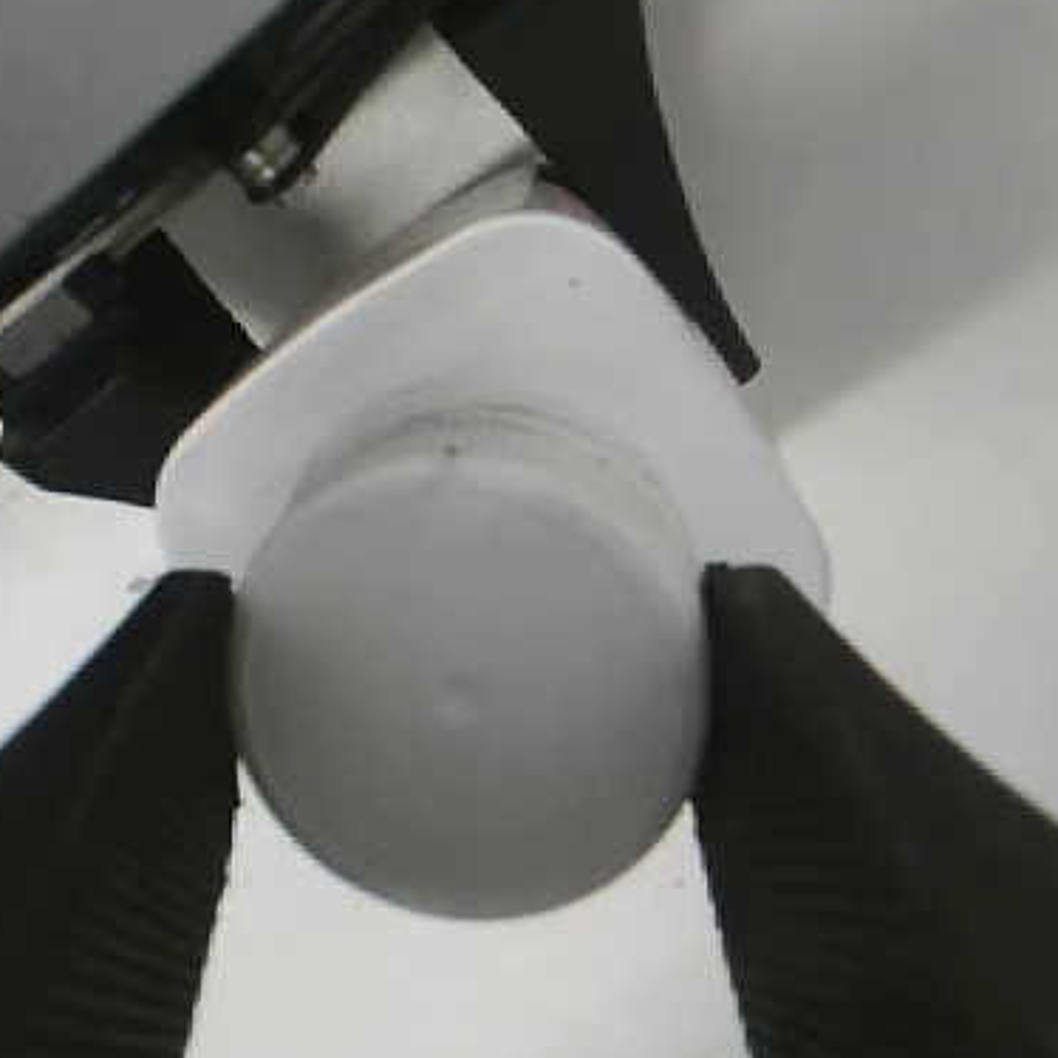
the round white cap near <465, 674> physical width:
36mm.
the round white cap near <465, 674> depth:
106mm.
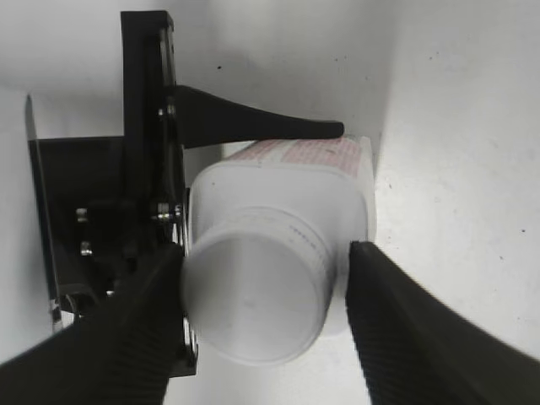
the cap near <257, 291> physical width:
35mm.
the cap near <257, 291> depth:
93mm.
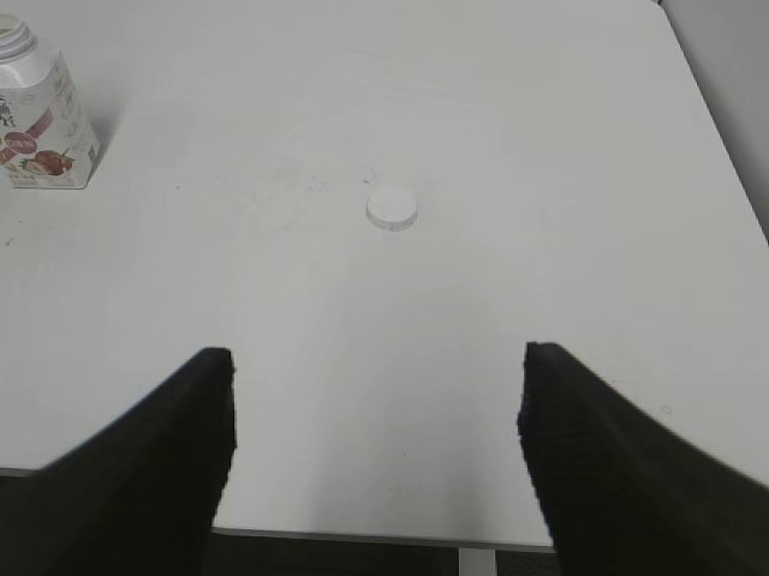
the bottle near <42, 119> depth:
392mm.
